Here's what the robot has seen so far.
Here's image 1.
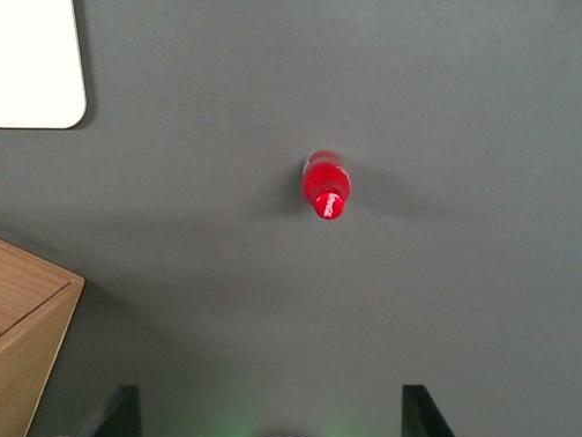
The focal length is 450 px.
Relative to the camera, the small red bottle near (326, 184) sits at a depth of 44 centimeters.
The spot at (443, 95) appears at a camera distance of 56 centimeters.
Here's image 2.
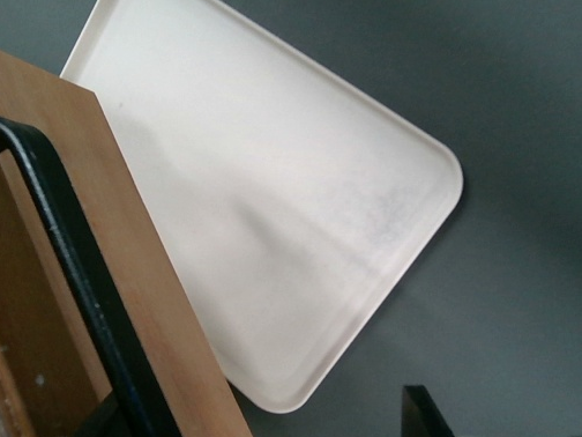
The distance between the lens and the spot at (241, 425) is 20 centimeters.
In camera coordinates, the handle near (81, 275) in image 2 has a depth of 12 centimeters.
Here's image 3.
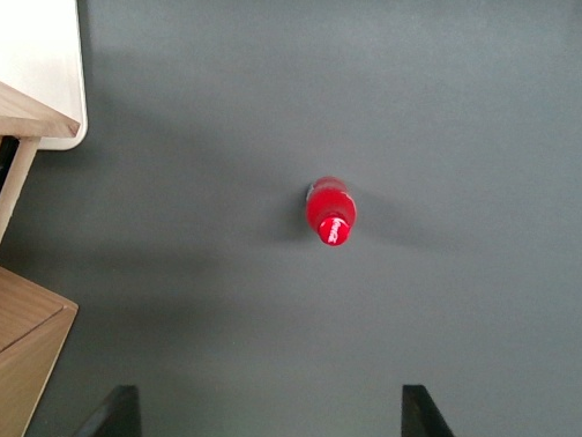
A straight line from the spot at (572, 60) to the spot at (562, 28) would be 4 centimeters long.
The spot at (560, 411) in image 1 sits 69 centimeters from the camera.
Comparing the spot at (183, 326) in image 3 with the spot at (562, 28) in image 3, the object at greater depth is the spot at (183, 326) in image 3.
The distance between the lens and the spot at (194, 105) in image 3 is 55 centimeters.
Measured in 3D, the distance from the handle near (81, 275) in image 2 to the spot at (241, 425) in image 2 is 12 centimeters.
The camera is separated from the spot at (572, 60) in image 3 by 53 centimeters.
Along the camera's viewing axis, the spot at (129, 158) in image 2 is 43 centimeters out.
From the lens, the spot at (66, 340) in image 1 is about 67 centimeters away.
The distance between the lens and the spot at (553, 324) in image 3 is 60 centimeters.
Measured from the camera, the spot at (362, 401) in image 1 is 69 centimeters away.
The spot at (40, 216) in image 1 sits 62 centimeters from the camera.
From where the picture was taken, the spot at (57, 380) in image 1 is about 70 centimeters away.
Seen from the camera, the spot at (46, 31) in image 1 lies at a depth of 55 centimeters.
